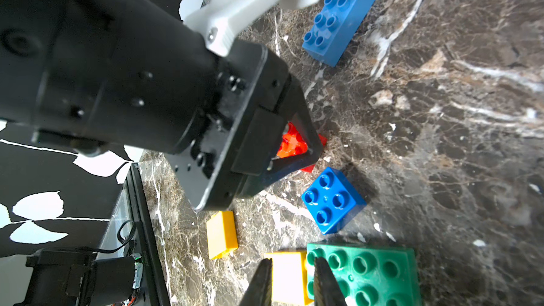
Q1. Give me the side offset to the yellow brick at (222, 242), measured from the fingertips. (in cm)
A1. Left by 7.1 cm.

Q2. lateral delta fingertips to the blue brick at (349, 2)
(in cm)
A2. Right by 4.6 cm.

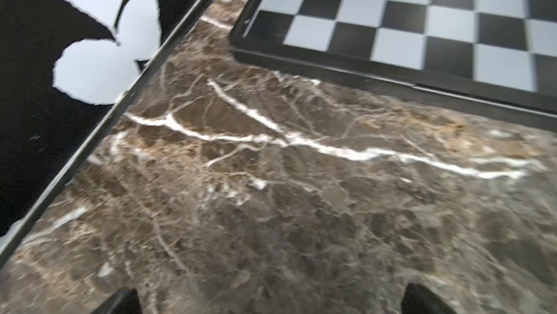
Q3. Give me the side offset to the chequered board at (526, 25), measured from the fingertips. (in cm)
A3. Right by 17.8 cm.

